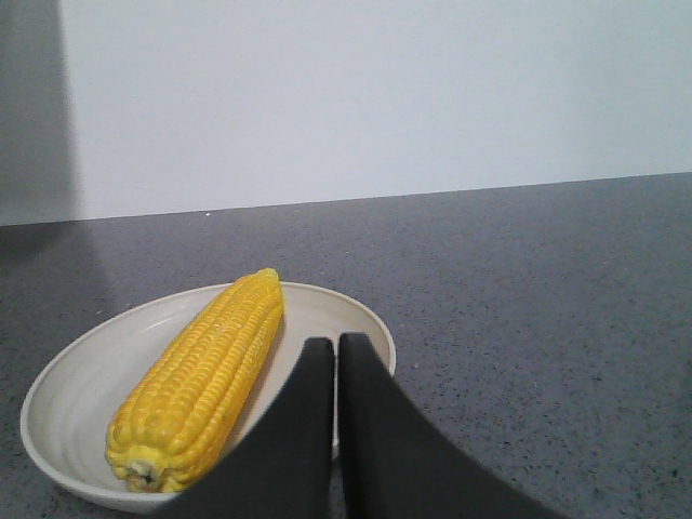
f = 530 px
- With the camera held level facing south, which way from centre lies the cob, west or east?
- east
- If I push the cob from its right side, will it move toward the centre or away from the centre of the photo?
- away from the centre
